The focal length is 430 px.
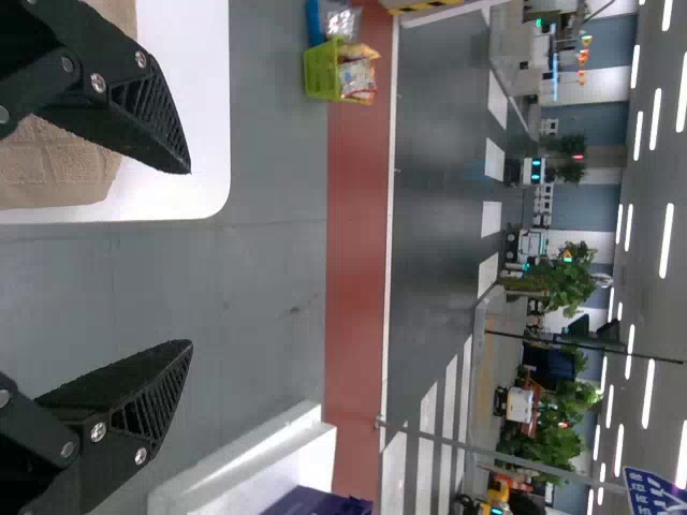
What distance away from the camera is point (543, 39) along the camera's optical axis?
721.7 cm

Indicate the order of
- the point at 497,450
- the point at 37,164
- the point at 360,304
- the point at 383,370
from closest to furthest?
1. the point at 37,164
2. the point at 360,304
3. the point at 383,370
4. the point at 497,450

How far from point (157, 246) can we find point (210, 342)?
1.403 ft

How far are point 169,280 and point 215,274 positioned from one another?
0.658ft

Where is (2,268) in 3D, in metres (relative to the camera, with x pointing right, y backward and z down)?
(-0.772, -0.936, 0.031)

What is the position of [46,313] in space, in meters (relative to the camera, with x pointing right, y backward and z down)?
(-0.737, -1.023, 0.144)

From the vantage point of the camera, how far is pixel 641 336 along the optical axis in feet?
27.064

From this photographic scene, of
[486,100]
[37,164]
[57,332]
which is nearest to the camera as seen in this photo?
[37,164]

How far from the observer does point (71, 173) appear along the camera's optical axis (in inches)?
10.07

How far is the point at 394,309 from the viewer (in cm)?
321.5

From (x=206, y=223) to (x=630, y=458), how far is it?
32.165ft

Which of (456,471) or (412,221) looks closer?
(412,221)

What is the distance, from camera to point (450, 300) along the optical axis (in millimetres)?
4831

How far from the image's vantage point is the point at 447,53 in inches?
156.01

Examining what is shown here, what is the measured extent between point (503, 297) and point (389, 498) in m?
5.602

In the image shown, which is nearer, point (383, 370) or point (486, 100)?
point (383, 370)

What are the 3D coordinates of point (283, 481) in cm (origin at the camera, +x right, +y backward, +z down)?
(-25.3, -164.9, 89.1)

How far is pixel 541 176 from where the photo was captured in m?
7.925

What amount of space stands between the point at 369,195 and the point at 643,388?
7684 mm

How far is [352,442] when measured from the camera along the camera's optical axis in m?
2.725

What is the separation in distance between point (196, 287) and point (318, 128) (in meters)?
1.020

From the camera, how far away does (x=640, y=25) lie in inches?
433.62

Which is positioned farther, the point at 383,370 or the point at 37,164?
the point at 383,370
